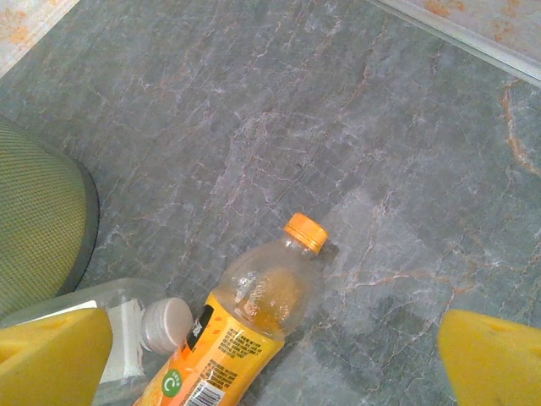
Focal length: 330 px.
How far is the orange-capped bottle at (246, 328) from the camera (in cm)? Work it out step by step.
True span: about 5.8 cm
Endpoints: (206, 301), (278, 350)
Span in pixels = sqrt((278 - 206)^2 + (350 - 301)^2) = 87 px
Distance = focal length * true span / span in pixels = 330 * 5.8 / 87 = 22.0 cm
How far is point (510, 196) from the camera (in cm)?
23.7
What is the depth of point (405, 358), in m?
0.226
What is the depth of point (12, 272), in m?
0.280
